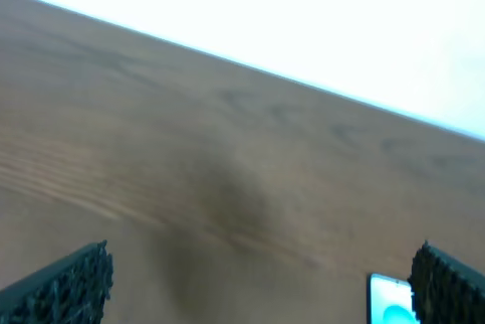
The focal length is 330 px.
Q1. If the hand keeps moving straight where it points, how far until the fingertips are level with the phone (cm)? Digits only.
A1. 18.6

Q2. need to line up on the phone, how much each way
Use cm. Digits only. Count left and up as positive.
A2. (-14.8, -27.0)

